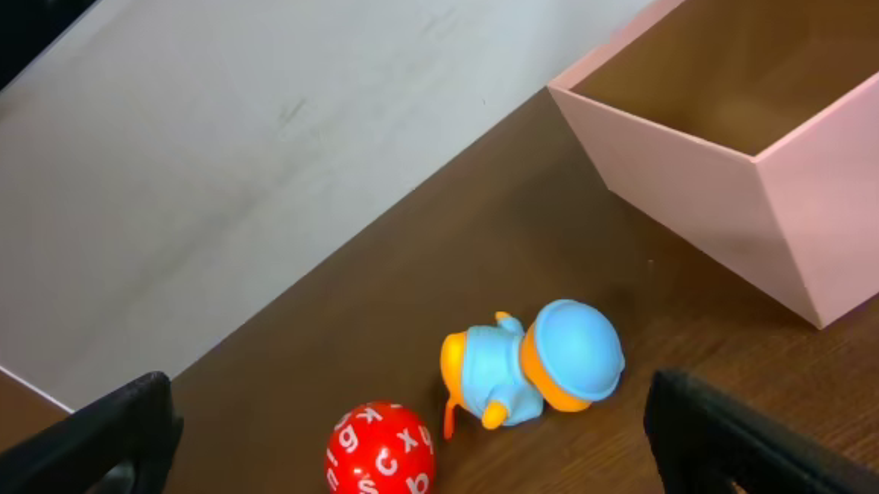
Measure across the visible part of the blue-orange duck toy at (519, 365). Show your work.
Real size ≈ 10.1 cm
Endpoints: (445, 381), (619, 344)
Size in the image = √((619 - 445)² + (381 - 344)²) = 178 px
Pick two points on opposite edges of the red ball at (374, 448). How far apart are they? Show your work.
Real size ≈ 5.8 cm
Endpoints: (329, 448), (432, 448)
Size in the image = 432 - 329 = 103 px
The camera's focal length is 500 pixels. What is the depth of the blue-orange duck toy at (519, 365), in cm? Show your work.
Depth = focal length × real size / size in the image = 500 × 10.1 / 178 = 28.4 cm
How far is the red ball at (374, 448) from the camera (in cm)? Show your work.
Depth = focal length × real size / size in the image = 500 × 5.8 / 103 = 28.2 cm
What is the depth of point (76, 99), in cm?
53.7
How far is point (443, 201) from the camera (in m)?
0.562
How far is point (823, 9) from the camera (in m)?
0.341
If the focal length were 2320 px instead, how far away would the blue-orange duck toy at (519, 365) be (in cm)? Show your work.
Depth = focal length × real size / size in the image = 2320 × 10.1 / 178 = 131.6 cm
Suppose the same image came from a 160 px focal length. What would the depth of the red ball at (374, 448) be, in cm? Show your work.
Depth = focal length × real size / size in the image = 160 × 5.8 / 103 = 9.0 cm
